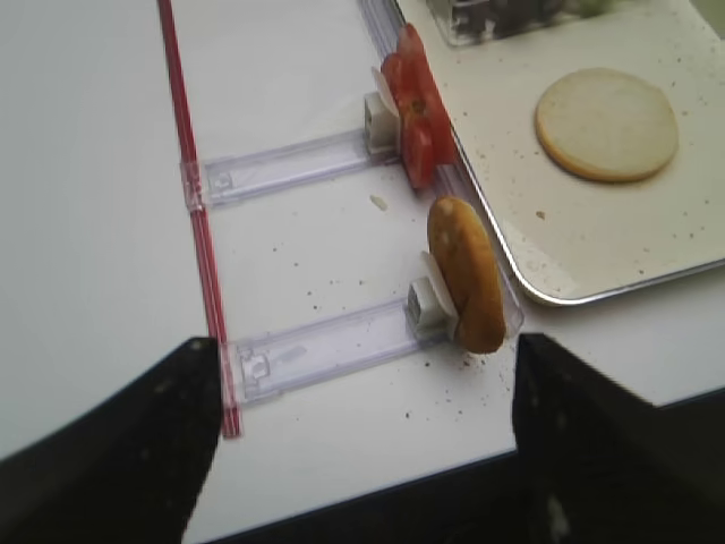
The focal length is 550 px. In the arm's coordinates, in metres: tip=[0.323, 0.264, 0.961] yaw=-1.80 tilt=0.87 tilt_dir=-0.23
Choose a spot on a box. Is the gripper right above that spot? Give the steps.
Box: at (500, 18)
Spot straight below the gripper: (365, 477)
Gap right in the picture ≈ 0.109 m
Gap up in the picture ≈ 0.329 m
Picture right, in the arm's axes = (cos(yaw), sin(yaw)) = (cos(-1.80), sin(-1.80)) = (-0.227, -0.974)
Picture up, in the arm's axes = (-sin(yaw), cos(yaw)) = (0.974, -0.227)
Move = gap right × picture right + gap up × picture up = 0.109 × (-0.227, -0.974) + 0.329 × (0.974, -0.227) = (0.296, -0.181) m
New position = tip + move = (0.323, 0.264) + (0.296, -0.181) = (0.619, 0.083) m
Distance to move = √(0.296² + (-0.181)²) = 0.347 m
Lined up (within 0.02 m)? 0.347 ≥ 0.02, so no
